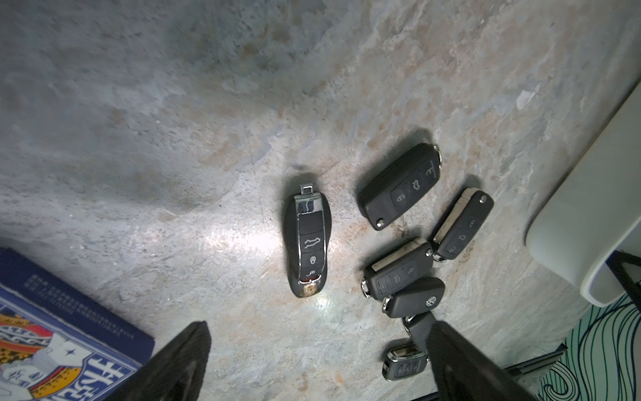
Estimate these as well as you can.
[request] How far is the chrome-trimmed car key at pixel (475,204) displaced vertically from the end effector's aim, in the end effector frame? [centimeters]
[reply] up 0.4 cm
[request] Is the chrome-trimmed car key at pixel (475,204) left or right of the gripper, and by how much? [centimeters]
[reply] right 13.1 cm
[request] Is the black Volkswagen fob at pixel (415,299) inside 9 cm of the manipulator's finger tips? (Y/N)
[reply] N
